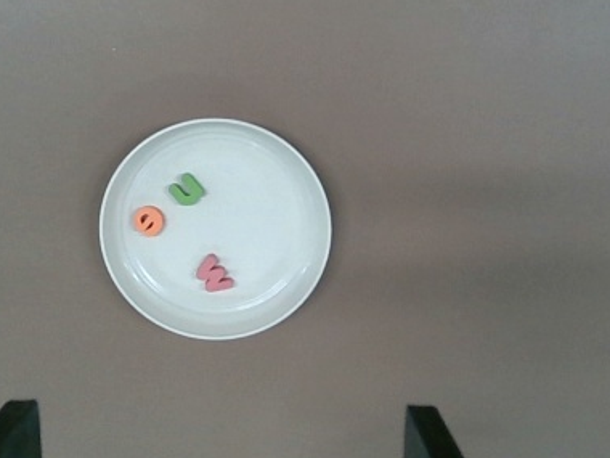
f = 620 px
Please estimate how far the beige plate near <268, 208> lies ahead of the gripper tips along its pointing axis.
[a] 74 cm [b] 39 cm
b
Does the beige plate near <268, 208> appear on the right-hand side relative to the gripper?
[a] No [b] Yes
b
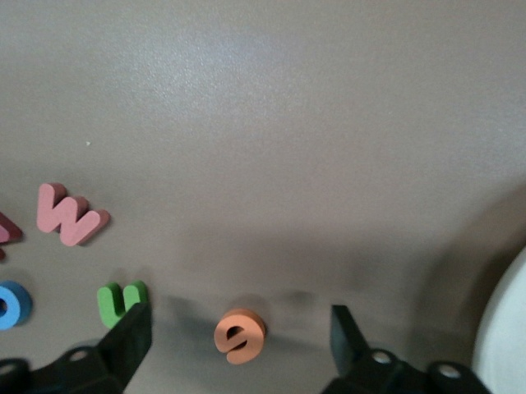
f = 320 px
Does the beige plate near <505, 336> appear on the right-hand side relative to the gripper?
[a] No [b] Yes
b
